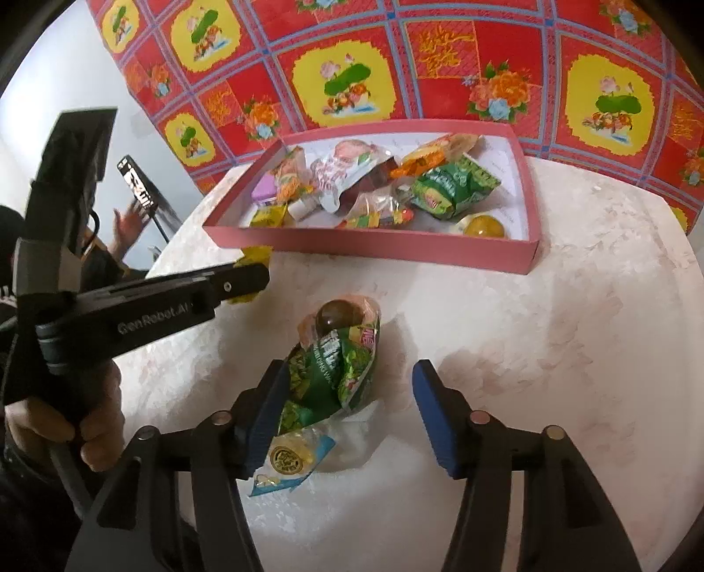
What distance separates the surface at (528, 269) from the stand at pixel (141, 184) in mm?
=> 807
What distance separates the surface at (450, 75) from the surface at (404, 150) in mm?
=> 101
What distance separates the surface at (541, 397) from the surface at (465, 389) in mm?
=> 45
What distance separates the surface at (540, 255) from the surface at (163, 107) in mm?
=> 538
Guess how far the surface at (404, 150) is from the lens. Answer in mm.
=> 260
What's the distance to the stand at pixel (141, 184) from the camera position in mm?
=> 506
